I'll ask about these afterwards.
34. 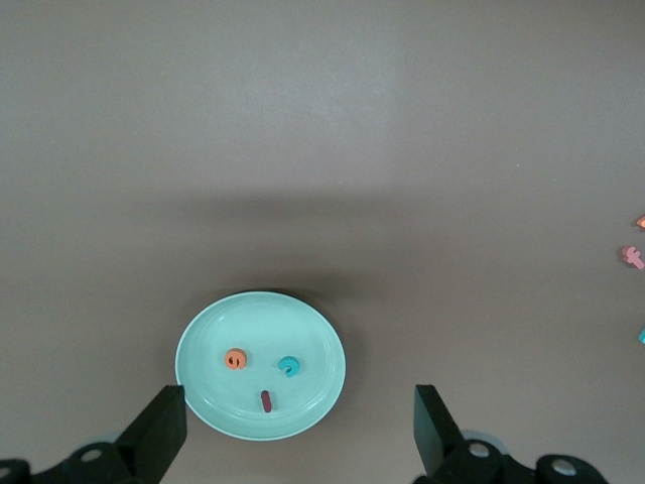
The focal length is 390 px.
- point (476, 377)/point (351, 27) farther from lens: Point (476, 377)
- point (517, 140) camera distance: 0.43 m
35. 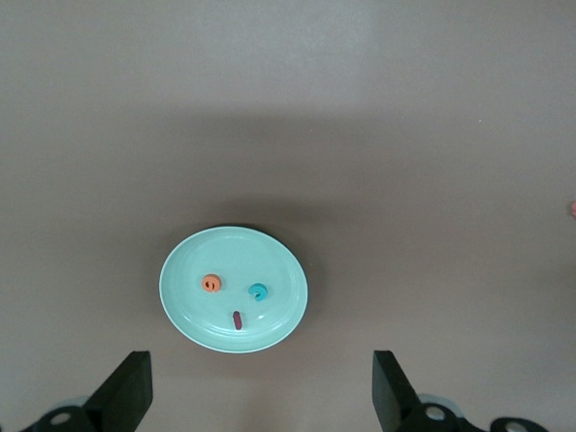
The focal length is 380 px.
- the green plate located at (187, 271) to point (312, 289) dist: 0.17 m
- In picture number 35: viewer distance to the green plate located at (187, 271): 0.51 m
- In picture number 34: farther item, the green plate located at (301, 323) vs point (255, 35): The green plate located at (301, 323)
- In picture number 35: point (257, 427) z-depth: 0.63 m
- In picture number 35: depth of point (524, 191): 0.47 m
